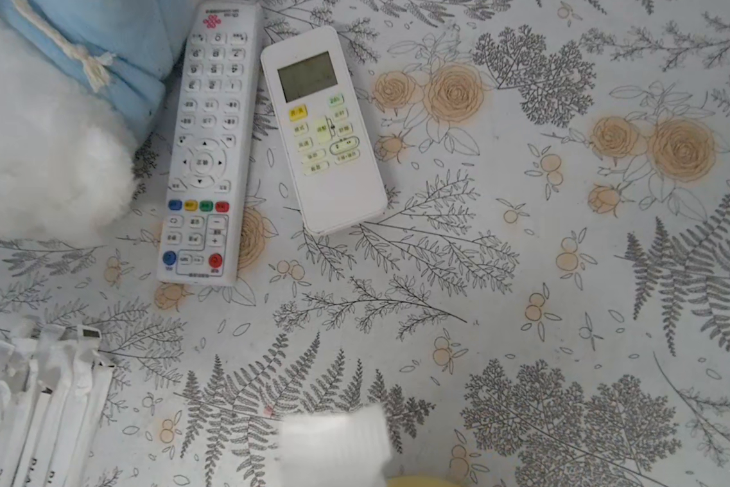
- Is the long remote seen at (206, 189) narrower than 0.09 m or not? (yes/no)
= Yes.
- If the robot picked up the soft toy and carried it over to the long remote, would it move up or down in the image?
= down
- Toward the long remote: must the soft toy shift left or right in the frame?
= right
